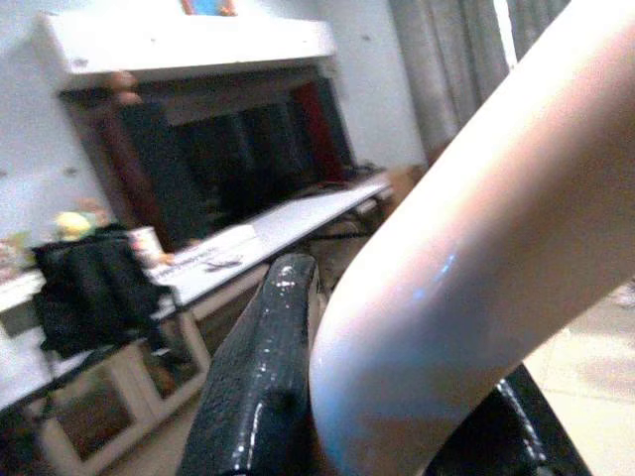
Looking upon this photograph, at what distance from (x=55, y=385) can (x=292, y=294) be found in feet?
3.283

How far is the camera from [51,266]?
2.859 feet

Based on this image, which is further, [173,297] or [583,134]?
[173,297]

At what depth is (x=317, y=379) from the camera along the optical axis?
0.062 metres

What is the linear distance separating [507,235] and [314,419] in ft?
0.134

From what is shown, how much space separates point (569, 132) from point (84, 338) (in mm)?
1068

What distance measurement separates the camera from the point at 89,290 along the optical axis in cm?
84.7

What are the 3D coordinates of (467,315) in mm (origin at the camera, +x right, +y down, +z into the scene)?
(25, 13, 66)

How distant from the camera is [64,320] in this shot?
0.911 meters

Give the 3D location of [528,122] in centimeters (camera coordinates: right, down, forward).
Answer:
(3.3, -1.8, 6.3)

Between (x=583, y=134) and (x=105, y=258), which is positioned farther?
(x=105, y=258)

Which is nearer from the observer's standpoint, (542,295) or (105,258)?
(542,295)

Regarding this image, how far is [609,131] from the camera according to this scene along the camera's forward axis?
5.9cm

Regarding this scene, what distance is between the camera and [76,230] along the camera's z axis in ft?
2.869

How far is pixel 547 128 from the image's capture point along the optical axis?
0.061 m

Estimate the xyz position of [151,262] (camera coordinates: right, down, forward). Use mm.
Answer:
(-442, 73, 1072)

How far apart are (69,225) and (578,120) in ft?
3.264

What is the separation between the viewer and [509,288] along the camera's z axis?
0.064 metres

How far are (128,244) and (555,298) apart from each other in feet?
3.289

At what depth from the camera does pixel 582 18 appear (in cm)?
6.4

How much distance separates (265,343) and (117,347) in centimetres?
101.7
